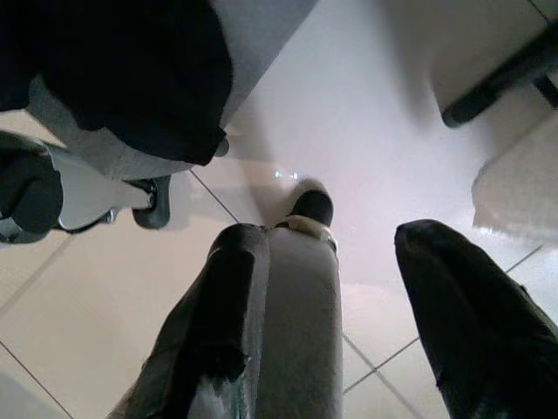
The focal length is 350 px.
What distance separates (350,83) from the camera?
23.22 inches

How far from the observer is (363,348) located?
65.2 cm

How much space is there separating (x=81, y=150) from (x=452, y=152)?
537 mm

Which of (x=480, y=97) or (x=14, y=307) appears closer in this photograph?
(x=480, y=97)

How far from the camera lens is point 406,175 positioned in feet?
1.98

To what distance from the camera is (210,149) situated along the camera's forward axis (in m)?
0.29

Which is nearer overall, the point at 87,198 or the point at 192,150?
the point at 192,150

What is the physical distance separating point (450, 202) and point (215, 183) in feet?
1.36

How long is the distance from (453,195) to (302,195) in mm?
255

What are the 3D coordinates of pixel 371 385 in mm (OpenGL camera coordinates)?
(175, -339, -663)

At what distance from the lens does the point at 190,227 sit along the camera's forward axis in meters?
0.68

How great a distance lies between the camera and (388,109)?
0.59 m

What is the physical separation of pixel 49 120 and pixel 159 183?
0.34 metres

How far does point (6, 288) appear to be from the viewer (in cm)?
77.8

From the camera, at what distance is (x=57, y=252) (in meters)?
0.74

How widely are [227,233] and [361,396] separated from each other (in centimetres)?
70.3

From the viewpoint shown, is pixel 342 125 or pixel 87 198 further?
pixel 342 125

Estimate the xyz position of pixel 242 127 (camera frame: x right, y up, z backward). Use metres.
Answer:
(-0.065, 0.138, -0.627)

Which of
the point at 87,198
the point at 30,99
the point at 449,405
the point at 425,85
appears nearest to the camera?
the point at 449,405

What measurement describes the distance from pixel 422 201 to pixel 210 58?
46.5cm

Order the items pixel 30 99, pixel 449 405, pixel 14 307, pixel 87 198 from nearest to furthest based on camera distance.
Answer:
pixel 449 405 → pixel 30 99 → pixel 87 198 → pixel 14 307

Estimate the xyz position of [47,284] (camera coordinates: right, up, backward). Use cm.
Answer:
(-50.1, -16.9, -75.7)

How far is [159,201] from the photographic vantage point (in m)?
0.63
